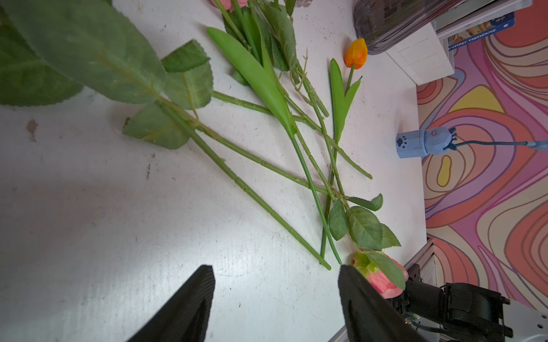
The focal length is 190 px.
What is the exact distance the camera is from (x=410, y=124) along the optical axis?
54.4 cm

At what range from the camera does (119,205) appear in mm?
123

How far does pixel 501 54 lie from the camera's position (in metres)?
0.521

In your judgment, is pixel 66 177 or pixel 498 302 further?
pixel 498 302

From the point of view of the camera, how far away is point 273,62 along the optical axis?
200mm

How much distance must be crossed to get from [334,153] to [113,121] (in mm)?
249

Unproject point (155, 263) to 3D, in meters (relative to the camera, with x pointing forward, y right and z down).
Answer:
(0.134, -0.083, 0.063)

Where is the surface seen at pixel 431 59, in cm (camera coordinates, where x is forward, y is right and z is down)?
(47.7, 39.1, -25.4)

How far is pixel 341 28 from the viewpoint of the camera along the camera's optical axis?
1.055ft

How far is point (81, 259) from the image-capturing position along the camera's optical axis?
110mm

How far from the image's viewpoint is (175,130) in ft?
0.433

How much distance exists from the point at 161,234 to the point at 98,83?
0.308 feet

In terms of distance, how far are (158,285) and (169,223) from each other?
4.0 cm

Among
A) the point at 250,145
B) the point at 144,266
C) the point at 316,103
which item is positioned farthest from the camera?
the point at 316,103

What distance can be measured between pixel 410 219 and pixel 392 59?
386 millimetres

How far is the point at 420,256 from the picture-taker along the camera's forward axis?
534 millimetres

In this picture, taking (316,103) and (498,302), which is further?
(498,302)

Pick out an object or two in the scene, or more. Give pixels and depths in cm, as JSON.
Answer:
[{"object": "blue book", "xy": [480, 31], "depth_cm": 48.1}]
